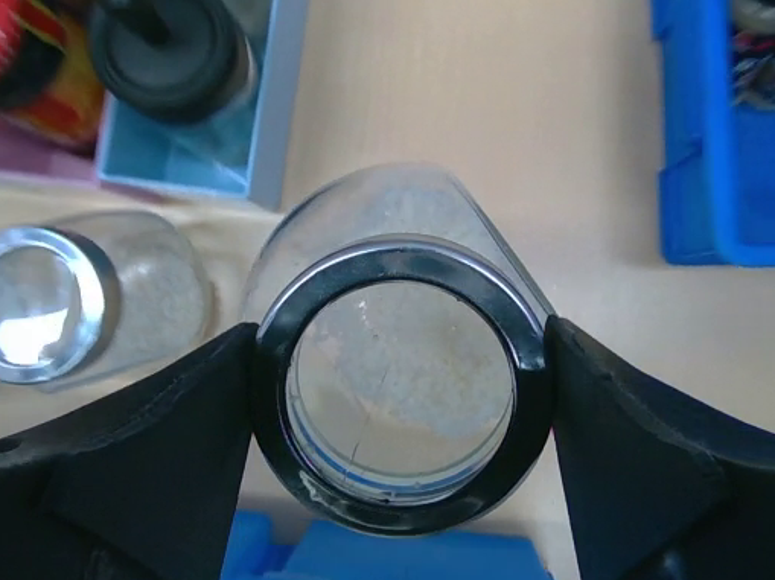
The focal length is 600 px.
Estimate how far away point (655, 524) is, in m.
0.07
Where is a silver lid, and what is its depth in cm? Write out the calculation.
Position in the image: (37, 294)
Opposite edges: (37, 227), (37, 382)
Size in pixels = 382 − 227 = 155 px
Real size ≈ 6.6 cm
Depth = focal length × real size / size in pixels = 600 × 6.6 / 155 = 25.5 cm
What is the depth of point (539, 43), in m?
0.36
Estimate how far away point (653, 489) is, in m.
0.07
